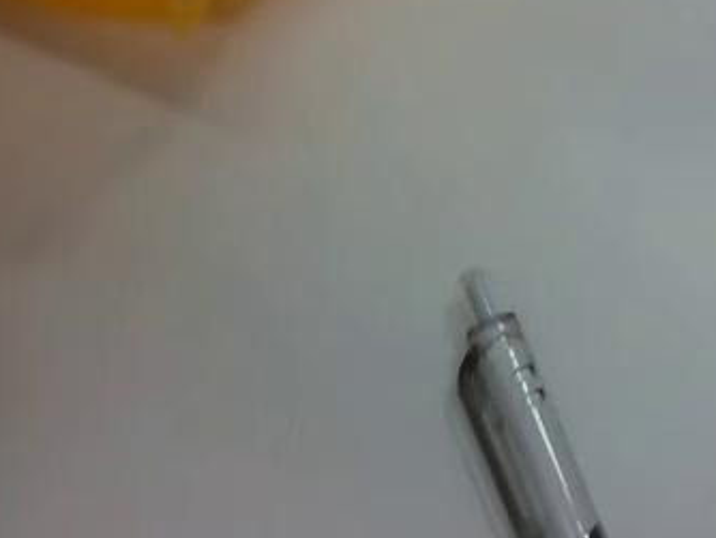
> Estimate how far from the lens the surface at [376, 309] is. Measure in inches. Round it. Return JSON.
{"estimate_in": 10}
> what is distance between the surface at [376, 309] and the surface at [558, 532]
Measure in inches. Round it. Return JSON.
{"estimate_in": 2}
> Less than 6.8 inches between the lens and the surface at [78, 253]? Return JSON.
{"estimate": false}
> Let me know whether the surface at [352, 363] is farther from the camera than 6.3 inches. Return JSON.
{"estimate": true}
